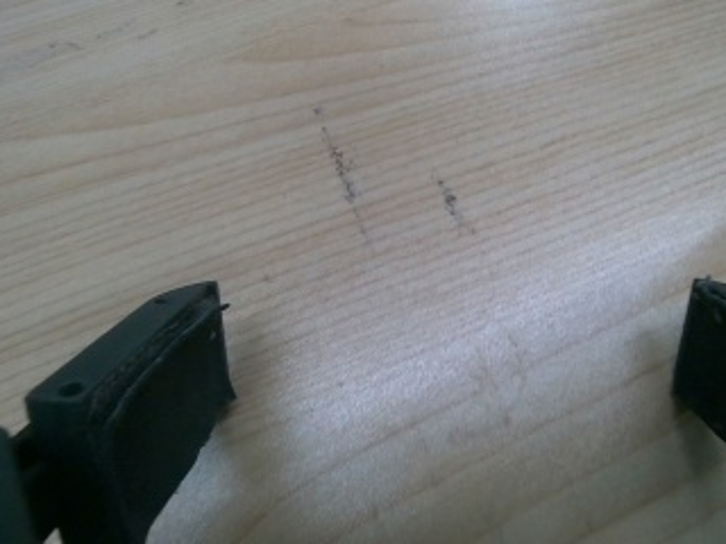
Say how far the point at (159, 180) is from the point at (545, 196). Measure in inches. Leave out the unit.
3.7
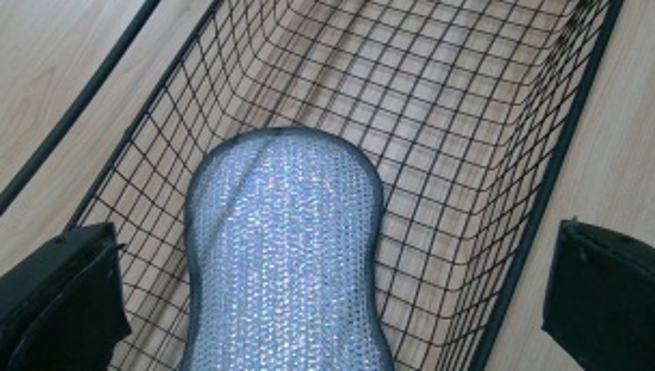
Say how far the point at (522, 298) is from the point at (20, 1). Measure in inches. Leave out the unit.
14.4
